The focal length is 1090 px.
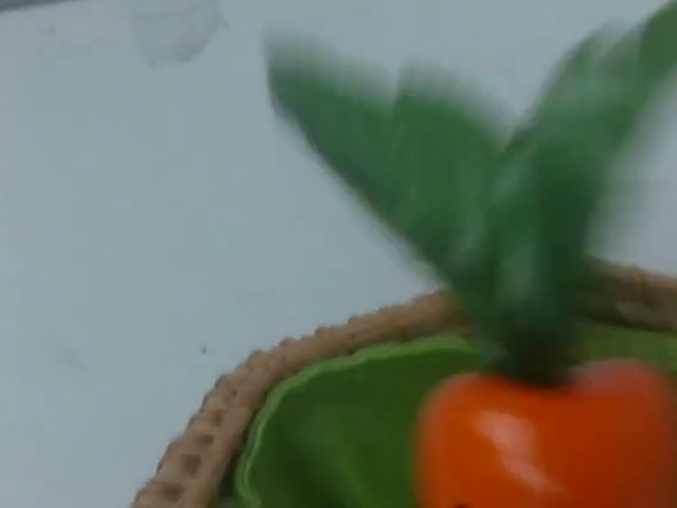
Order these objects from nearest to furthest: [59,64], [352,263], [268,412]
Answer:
1. [268,412]
2. [352,263]
3. [59,64]

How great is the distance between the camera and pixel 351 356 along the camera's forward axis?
252 mm

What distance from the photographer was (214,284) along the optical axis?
1.504ft

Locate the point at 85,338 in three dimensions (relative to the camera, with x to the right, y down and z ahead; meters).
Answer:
(-0.101, 0.034, 0.435)

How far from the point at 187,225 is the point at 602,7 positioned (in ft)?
0.952

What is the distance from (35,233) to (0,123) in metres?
0.092

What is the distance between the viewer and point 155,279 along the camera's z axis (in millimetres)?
462

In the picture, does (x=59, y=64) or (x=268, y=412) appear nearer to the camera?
(x=268, y=412)

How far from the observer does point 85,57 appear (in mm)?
602

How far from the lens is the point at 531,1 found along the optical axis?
64.1 centimetres

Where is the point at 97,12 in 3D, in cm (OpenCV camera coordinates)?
(-13.7, -13.7, 63.8)

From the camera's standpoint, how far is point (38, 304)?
1.480 ft

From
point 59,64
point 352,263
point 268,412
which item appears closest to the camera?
point 268,412

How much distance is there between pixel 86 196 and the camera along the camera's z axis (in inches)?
19.97

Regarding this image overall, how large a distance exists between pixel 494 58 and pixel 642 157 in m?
0.111

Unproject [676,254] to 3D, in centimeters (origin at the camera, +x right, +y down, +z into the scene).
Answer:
(14.4, 0.0, 46.6)

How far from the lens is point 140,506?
22.5cm

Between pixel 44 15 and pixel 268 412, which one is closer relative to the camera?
pixel 268 412

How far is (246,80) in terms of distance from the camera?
22.92 inches

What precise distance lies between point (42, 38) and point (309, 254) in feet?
0.785

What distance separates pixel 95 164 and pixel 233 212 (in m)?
0.078

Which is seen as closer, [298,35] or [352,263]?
[352,263]
